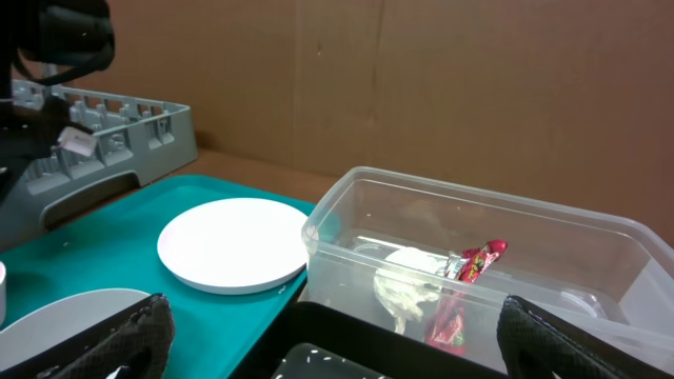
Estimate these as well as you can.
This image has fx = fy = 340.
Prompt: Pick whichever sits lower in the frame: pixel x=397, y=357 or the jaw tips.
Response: Pixel x=397, y=357

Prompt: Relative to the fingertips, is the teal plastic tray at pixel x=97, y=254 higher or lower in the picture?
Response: Higher

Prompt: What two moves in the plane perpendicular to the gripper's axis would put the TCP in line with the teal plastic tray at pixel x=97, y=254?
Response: Left by 27.4 cm, then down by 16.0 cm

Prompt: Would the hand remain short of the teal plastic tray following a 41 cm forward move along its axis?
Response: No

